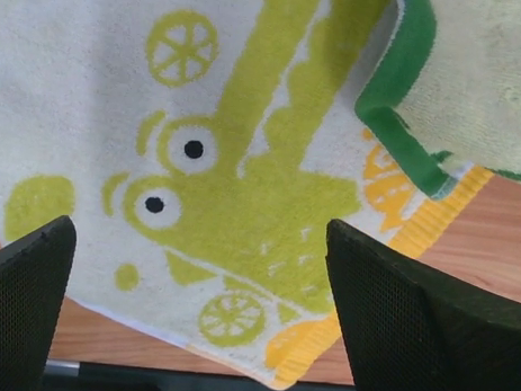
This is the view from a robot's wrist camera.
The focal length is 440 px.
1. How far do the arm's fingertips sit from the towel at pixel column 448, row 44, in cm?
12.3
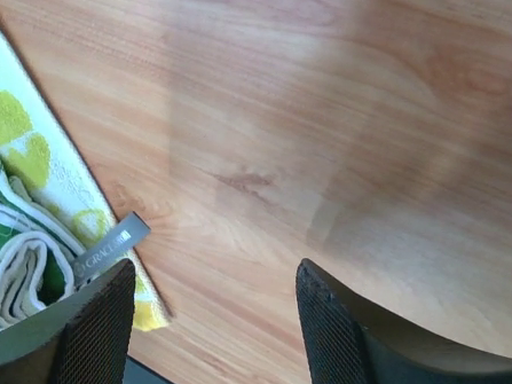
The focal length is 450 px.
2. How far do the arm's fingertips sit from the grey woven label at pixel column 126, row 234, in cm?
7.0
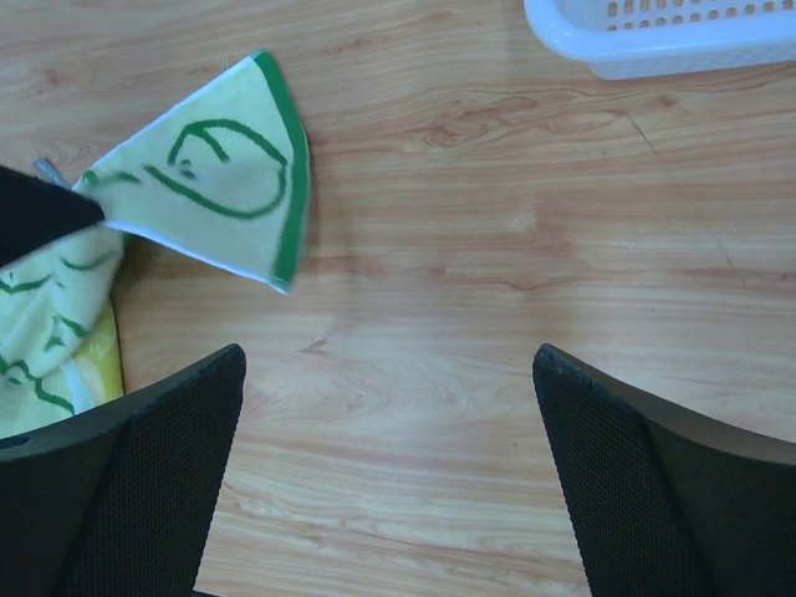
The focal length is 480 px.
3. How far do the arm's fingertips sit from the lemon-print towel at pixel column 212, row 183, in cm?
29.3
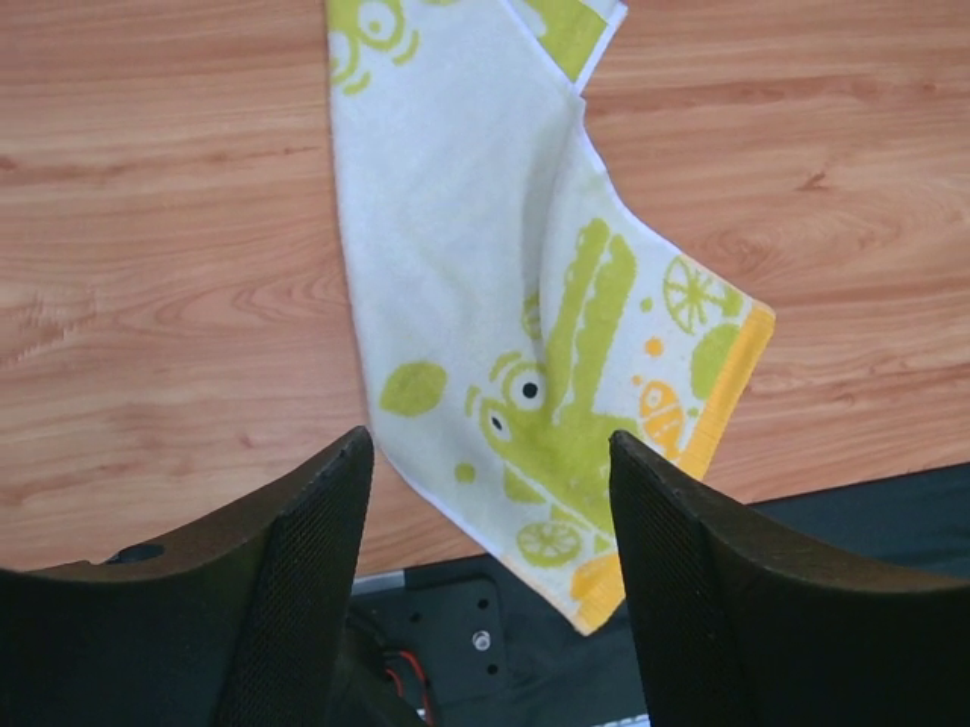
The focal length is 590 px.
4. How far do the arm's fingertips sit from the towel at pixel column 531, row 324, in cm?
21.4
